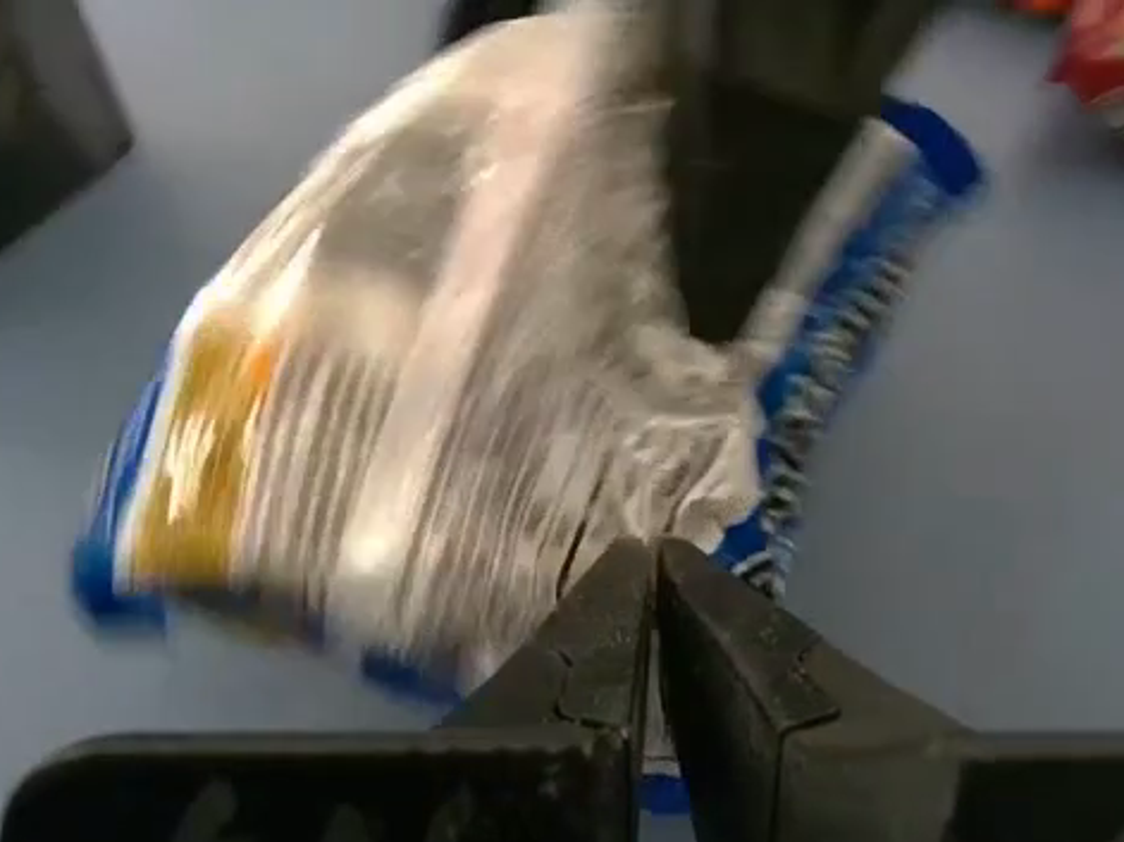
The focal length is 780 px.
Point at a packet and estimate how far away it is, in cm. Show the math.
Position in the image: (440, 409)
Edge pixels: (248, 240), (800, 503)
Size in pixels = sqrt((800 - 248)**2 + (503 - 240)**2) = 611 px
Real size ~ 8.9 cm
Depth = focal length * real size / size in pixels = 780 * 8.9 / 611 = 11.4 cm
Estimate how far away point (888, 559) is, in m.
0.144
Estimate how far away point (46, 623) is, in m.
0.150
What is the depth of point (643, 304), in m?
0.112
